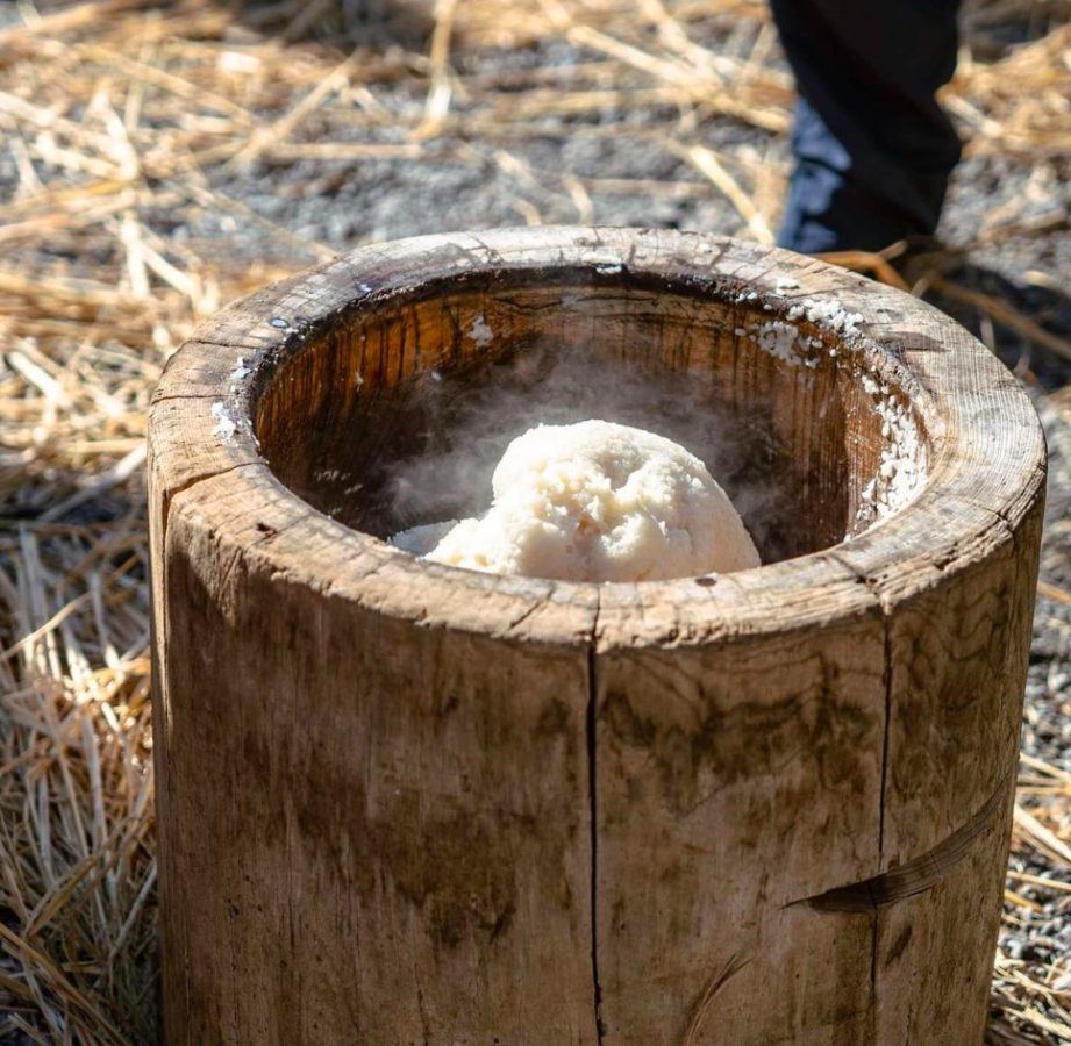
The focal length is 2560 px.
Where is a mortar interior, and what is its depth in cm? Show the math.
Location: (576, 362)
Edge pixels: (264, 389), (920, 417)
Span in the image = √((920 − 264)² + (417 − 389)²) = 657 px
Actual span ≈ 39.6 cm
Distance = focal length × actual span / span in the image = 2560 × 39.6 / 657 = 154.3 cm
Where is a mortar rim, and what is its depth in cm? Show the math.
Location: (602, 610)
Edge pixels: (156, 429), (1042, 471)
Span in the image = √((1042 − 156)² + (471 − 429)²) = 887 px
Actual span ≈ 45.7 cm
Distance = focal length × actual span / span in the image = 2560 × 45.7 / 887 = 131.9 cm
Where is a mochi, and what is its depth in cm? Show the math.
Location: (598, 511)
Edge pixels: (395, 539), (734, 508)
Span in the image = √((734 − 395)² + (539 − 508)²) = 340 px
Actual span ≈ 18.6 cm
Distance = focal length × actual span / span in the image = 2560 × 18.6 / 340 = 140.0 cm
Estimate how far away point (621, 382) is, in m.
1.568
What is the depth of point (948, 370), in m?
1.413
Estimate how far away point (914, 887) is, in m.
1.311
